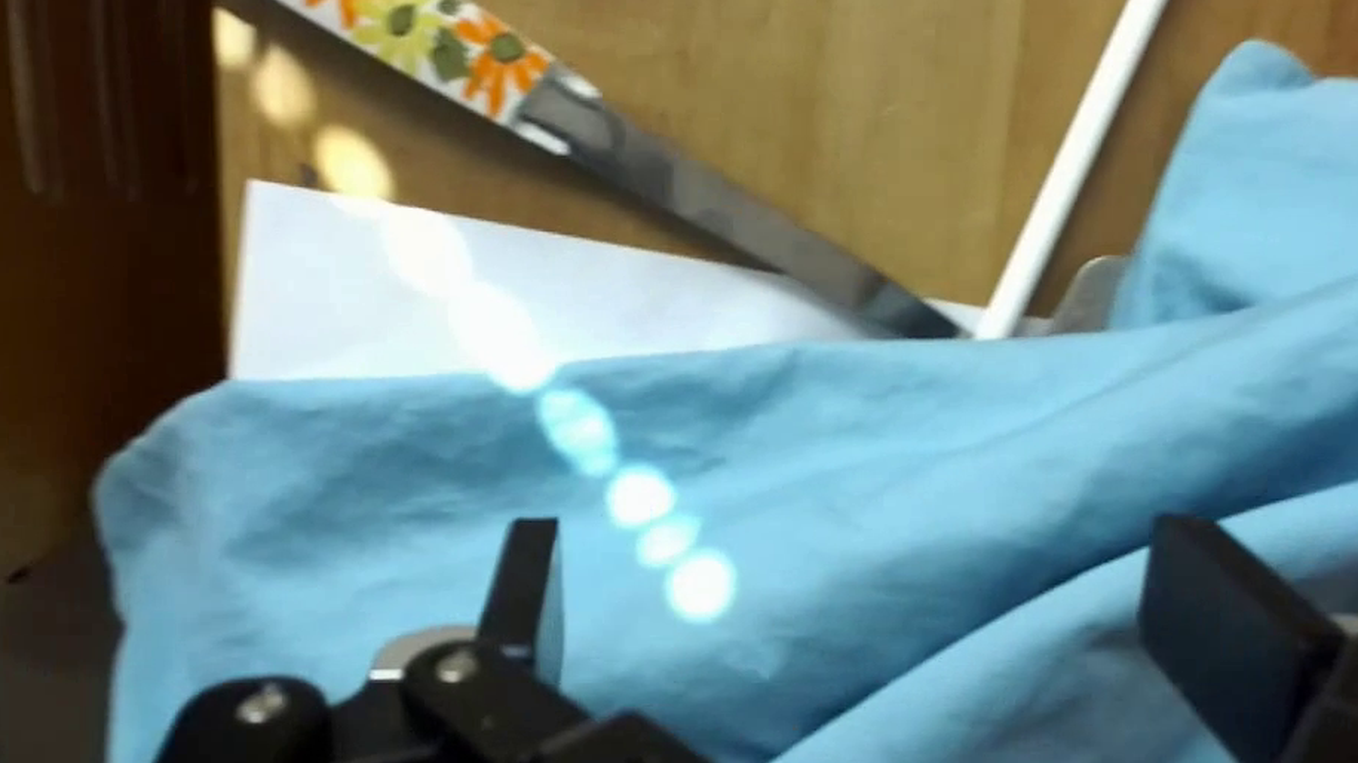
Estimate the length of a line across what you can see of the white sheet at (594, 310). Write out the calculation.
True size ~ 15.6 cm
Opposite edges: (236, 278), (868, 336)
Apparent size = sqrt((868 - 236)**2 + (336 - 278)**2) = 635 px
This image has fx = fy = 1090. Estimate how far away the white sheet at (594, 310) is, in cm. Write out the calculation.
Depth = focal length * true size / apparent size = 1090 * 15.6 / 635 = 26.8 cm
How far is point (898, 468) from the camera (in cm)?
23.5
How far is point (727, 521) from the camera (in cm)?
24.3
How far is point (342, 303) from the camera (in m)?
0.26
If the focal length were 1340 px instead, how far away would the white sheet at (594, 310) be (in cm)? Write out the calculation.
Depth = focal length * true size / apparent size = 1340 * 15.6 / 635 = 32.9 cm
